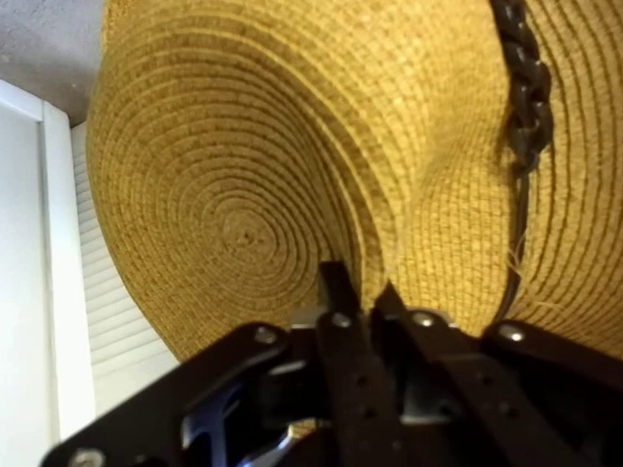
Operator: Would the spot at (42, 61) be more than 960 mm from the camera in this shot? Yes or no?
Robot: yes
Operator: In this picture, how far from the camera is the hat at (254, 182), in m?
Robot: 0.172 m
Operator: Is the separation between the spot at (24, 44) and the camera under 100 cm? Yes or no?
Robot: no
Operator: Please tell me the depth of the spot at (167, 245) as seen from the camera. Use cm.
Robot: 19.8 cm
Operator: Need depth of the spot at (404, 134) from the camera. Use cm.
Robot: 15.2 cm
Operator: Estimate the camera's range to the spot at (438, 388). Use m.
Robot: 0.105 m
